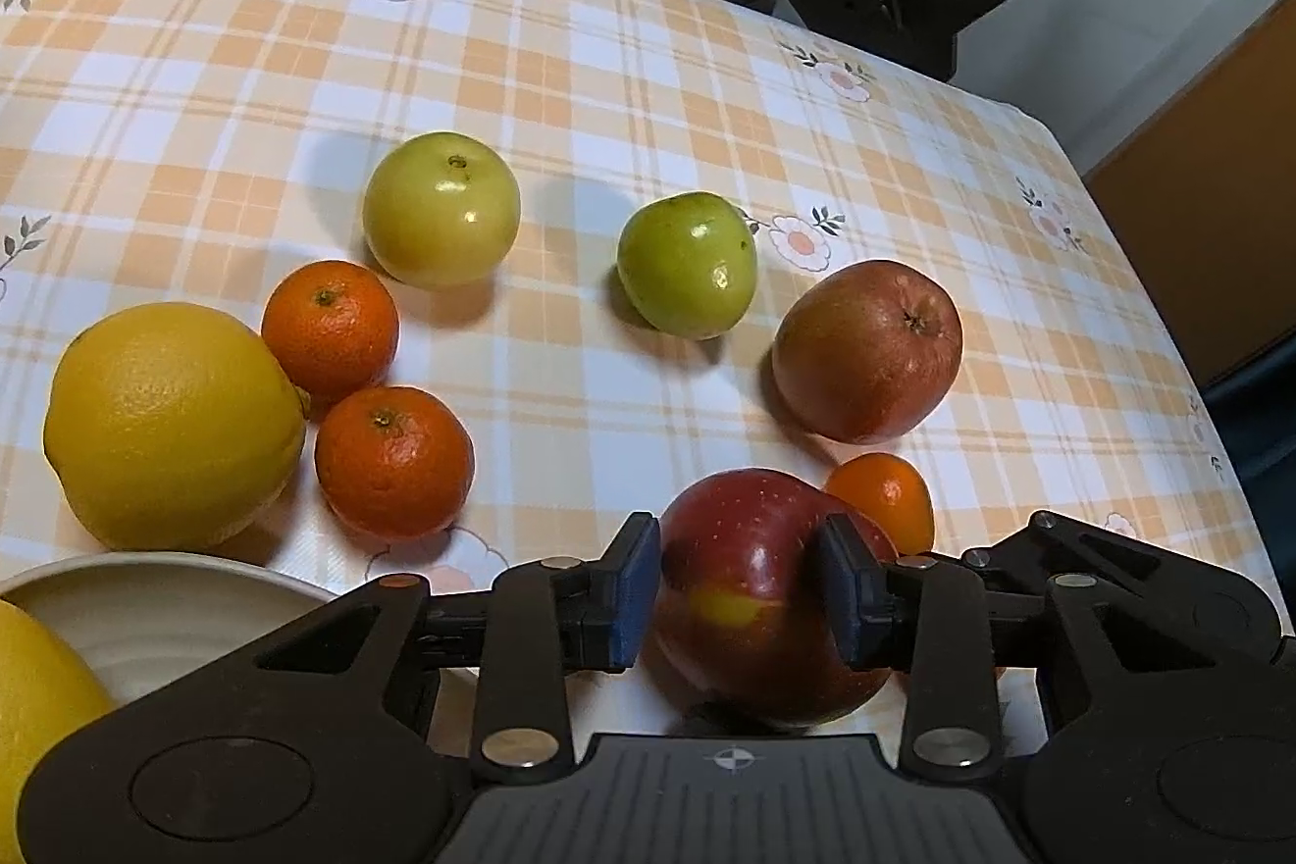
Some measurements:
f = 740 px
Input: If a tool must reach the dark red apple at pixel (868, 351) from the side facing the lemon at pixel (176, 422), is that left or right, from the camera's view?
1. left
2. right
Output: 1
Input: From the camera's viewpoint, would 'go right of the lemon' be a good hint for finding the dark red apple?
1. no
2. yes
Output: 2
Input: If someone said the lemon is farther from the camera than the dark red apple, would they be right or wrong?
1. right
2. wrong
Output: 2
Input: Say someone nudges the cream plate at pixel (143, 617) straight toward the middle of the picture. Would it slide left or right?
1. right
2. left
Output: 1
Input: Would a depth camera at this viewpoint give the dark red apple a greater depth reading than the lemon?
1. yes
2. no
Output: 1
